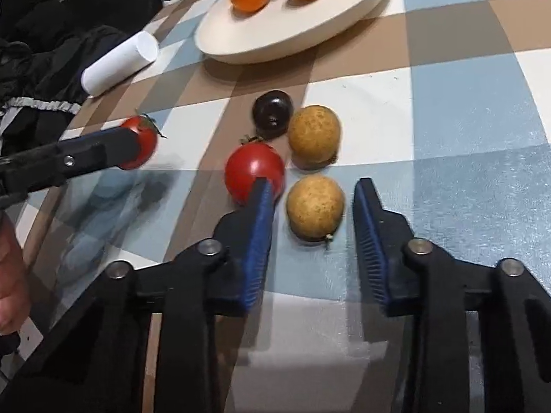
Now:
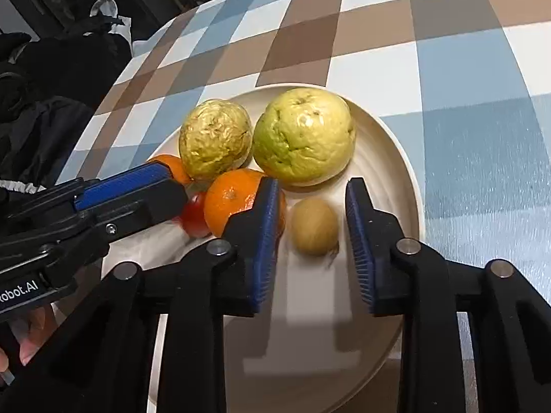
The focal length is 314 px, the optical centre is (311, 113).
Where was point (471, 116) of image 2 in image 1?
out of view
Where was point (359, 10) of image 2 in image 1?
out of view
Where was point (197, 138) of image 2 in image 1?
out of view
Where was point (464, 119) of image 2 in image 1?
out of view
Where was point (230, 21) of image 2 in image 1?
out of view
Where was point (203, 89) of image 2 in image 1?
out of view
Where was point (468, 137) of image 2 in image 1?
out of view
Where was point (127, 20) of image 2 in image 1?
out of view
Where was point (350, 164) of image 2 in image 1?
out of view
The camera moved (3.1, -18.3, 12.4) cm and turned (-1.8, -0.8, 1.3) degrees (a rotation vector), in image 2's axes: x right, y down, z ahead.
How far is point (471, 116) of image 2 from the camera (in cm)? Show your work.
In image 1: out of view, so can't triangulate
Depth ≈ 15.5 cm
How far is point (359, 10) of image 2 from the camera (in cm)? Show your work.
In image 1: out of view, so can't triangulate
Depth ≈ 26.5 cm
